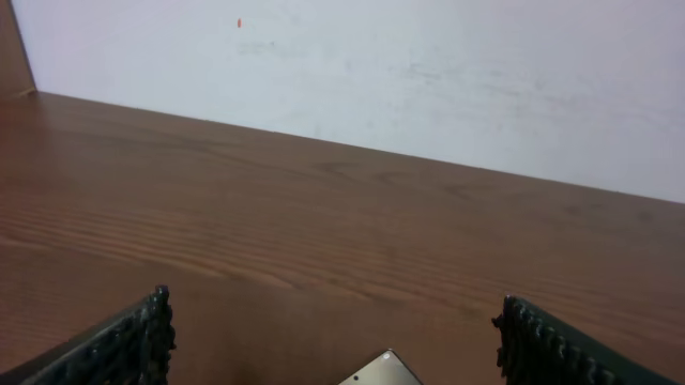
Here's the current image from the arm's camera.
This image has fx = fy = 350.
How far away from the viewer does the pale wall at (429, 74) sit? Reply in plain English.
0.561 meters or so.
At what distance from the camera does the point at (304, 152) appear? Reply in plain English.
Close to 0.571 meters.
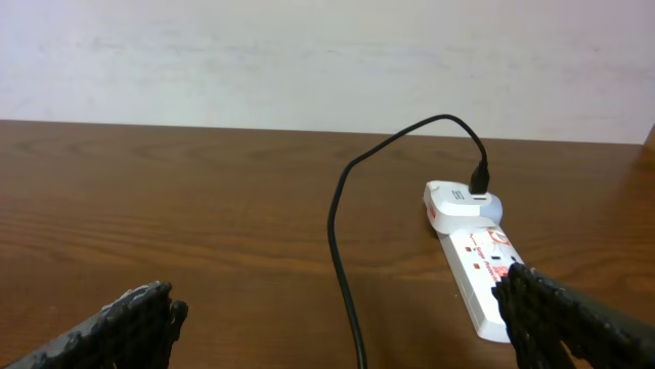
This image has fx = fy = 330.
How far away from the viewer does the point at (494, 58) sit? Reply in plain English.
0.540 meters or so.
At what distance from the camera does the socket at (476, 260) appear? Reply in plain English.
Close to 0.305 meters.
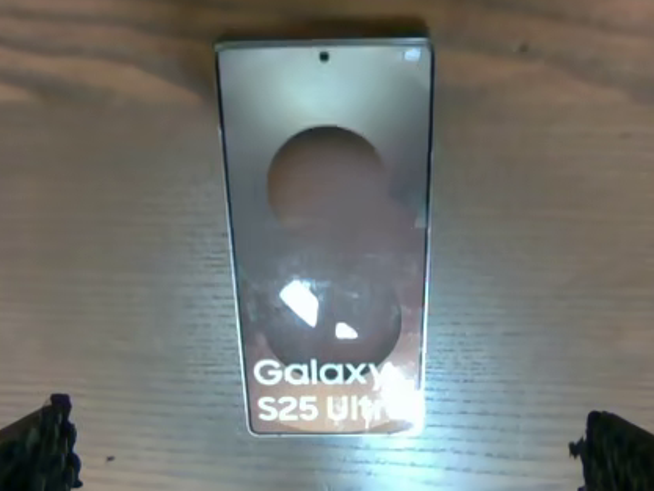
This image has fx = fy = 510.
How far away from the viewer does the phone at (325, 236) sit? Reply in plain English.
0.199 meters or so.
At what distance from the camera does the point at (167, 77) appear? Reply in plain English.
Close to 0.187 meters.
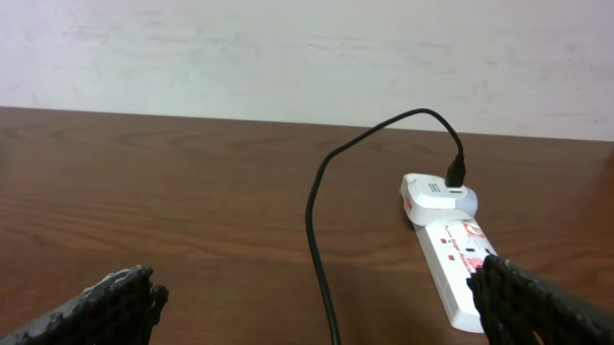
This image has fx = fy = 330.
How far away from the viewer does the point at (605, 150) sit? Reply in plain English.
0.569 meters or so.
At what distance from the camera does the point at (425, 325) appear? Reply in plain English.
Close to 0.266 meters.
